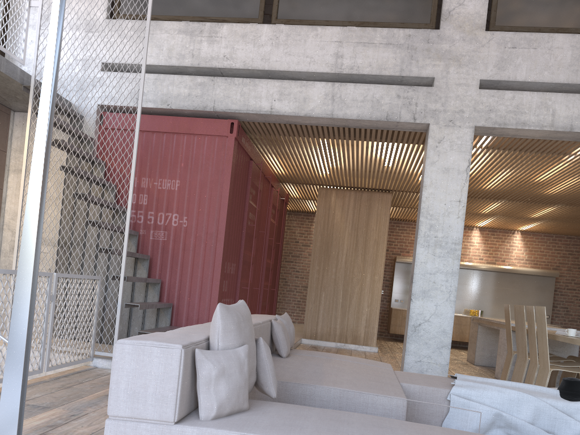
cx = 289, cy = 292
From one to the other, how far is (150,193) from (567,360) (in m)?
5.74

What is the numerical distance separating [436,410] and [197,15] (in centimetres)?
576

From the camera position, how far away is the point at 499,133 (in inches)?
240

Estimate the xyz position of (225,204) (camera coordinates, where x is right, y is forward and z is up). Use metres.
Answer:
(-0.84, 6.45, 1.14)

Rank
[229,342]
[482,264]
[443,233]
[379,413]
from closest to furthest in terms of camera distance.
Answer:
[229,342] < [379,413] < [443,233] < [482,264]

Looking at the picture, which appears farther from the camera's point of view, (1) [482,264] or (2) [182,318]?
(1) [482,264]

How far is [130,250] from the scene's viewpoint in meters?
6.53

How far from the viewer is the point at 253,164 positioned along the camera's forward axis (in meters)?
7.55

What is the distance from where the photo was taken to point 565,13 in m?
5.90

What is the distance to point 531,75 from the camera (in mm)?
5847

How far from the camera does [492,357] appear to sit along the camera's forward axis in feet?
30.9

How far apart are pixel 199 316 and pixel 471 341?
5890mm

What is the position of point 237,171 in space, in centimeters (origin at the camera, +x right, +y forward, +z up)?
(-73, 683, 166)

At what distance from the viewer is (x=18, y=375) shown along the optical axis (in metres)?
2.56

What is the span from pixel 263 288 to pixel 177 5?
4.76 meters

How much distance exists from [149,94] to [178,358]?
533 cm

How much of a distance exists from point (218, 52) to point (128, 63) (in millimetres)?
1232

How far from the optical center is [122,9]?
6664 mm

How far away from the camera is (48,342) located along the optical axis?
4.66 metres

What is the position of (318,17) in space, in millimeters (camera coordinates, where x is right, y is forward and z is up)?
(363, 6303, 3484)

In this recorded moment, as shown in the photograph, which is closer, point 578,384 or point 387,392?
point 387,392

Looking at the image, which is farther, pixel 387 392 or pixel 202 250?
pixel 202 250

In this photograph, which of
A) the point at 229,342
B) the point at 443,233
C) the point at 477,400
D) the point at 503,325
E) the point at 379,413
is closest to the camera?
the point at 229,342
